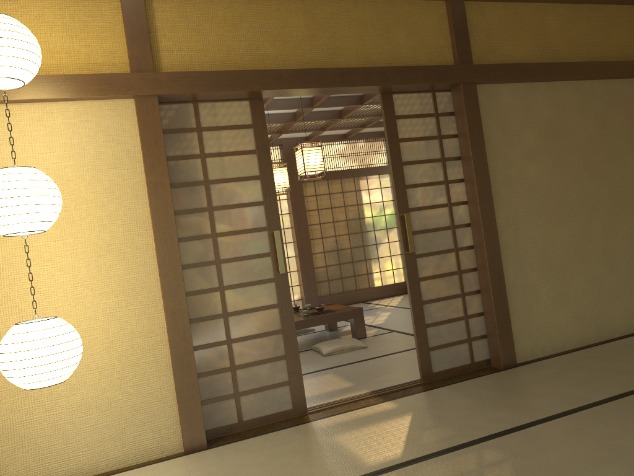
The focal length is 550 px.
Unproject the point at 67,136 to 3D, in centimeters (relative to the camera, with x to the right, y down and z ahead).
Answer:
(-150, -61, 330)

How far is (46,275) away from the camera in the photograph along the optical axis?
3217 mm

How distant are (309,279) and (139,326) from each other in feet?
19.8

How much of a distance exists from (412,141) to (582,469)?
8.49ft

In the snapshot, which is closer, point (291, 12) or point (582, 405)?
point (582, 405)

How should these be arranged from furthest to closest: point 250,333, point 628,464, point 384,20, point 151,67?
point 384,20, point 250,333, point 151,67, point 628,464

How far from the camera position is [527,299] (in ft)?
14.5

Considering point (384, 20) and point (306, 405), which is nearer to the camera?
point (306, 405)

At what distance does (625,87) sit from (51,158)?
472 cm

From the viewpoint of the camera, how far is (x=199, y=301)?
3.64m

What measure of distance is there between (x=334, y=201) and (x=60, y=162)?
667 cm

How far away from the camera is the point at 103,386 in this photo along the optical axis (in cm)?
329

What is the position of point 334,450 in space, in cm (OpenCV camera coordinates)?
(10, 119, 307)

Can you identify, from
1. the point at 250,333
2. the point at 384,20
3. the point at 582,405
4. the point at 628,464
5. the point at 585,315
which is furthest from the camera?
the point at 585,315

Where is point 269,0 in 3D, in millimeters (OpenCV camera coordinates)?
(-331, -1635, 3790)

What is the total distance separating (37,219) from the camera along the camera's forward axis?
8.22 feet

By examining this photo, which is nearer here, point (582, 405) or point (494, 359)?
point (582, 405)

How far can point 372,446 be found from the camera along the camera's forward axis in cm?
305

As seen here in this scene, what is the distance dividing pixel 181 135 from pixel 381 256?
669 centimetres

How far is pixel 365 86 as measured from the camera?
3940 millimetres

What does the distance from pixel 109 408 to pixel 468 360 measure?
266 cm

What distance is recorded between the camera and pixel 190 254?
143 inches

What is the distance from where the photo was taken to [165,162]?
344 cm
